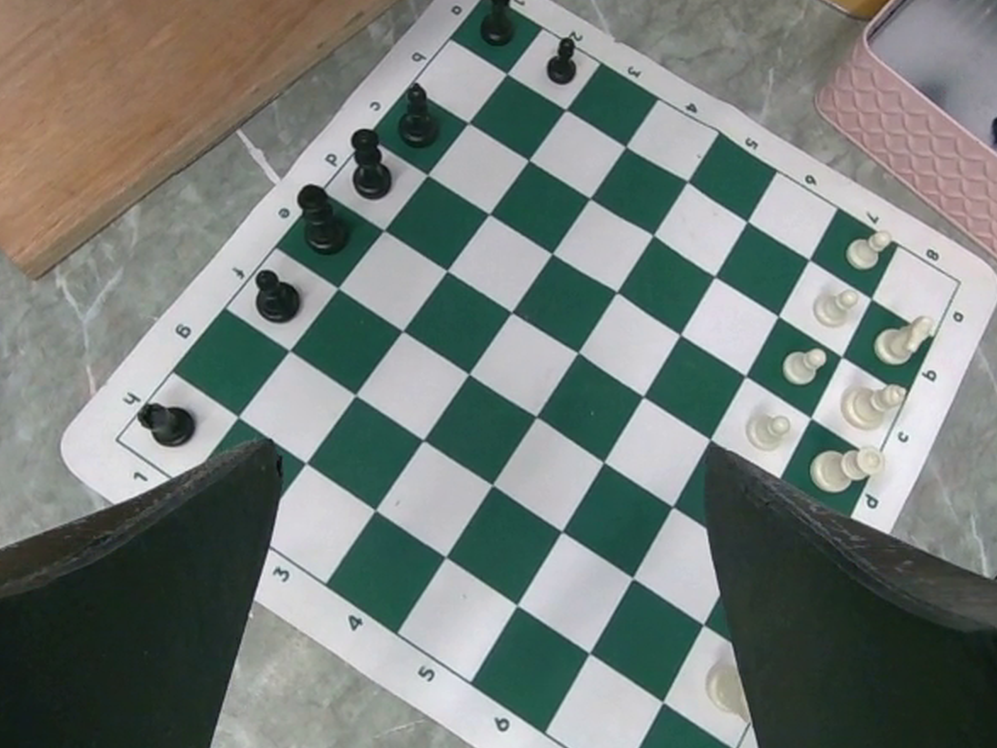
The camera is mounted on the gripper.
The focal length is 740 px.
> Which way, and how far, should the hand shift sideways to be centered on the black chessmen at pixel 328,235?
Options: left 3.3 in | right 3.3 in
left 3.3 in
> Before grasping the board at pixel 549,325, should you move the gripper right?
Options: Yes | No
Yes
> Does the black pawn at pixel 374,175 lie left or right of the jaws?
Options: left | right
left
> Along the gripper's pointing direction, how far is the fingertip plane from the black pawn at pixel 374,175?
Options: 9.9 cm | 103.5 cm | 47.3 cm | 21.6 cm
21.6 cm
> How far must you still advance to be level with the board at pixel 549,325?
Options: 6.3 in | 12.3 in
6.3 in
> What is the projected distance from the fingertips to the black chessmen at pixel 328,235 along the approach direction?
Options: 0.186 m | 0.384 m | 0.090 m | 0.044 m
0.186 m
